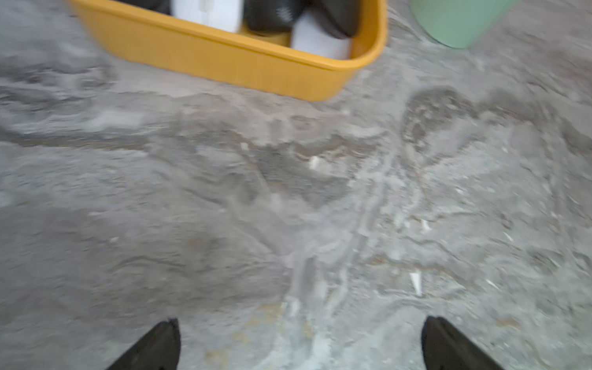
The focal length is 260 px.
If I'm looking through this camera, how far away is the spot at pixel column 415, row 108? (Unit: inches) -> 11 inches.
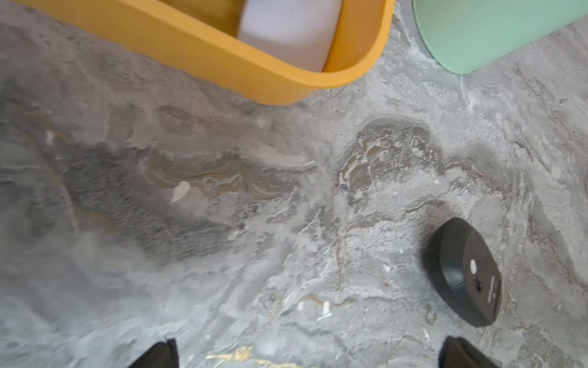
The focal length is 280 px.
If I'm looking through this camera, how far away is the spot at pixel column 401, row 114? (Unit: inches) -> 9 inches.
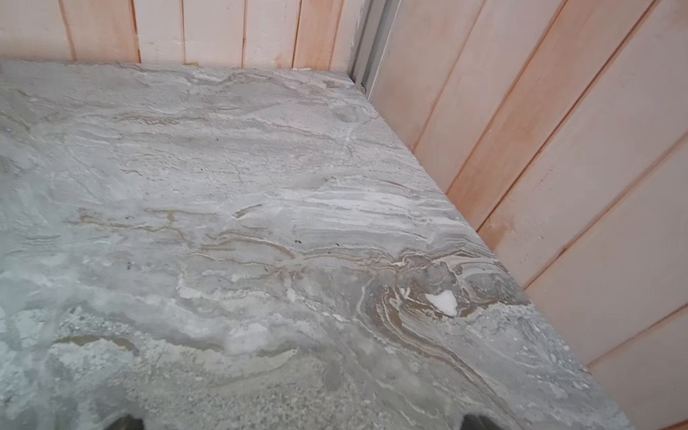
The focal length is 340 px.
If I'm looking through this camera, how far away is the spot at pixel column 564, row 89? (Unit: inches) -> 12 inches.
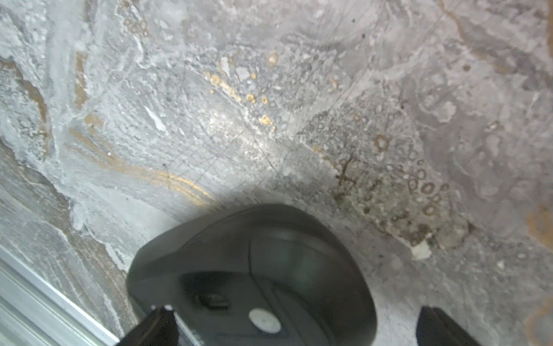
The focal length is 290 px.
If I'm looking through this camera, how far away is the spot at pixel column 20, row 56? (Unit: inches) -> 5 inches.
